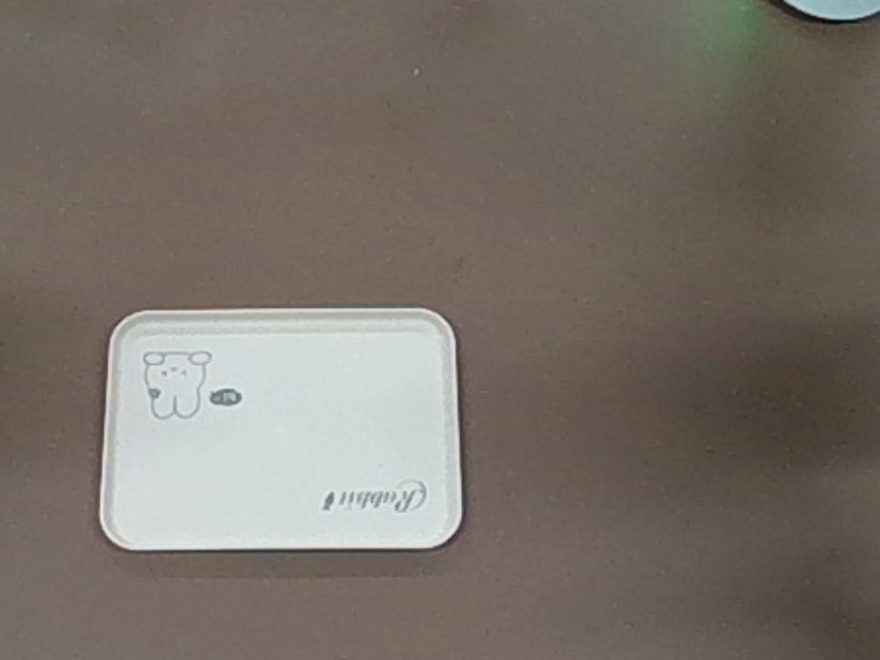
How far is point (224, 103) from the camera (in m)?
1.24
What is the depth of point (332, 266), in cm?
118.3
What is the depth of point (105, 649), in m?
1.06
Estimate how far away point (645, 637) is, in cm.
105.8
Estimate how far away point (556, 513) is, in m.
1.09
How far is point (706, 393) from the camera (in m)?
1.13
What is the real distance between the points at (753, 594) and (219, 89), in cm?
66.7
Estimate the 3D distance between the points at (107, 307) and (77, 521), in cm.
20.4
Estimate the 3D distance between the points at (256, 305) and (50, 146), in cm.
26.2
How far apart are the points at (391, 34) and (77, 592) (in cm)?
61.4
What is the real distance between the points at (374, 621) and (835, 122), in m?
0.65
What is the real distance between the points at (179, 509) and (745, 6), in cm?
74.8
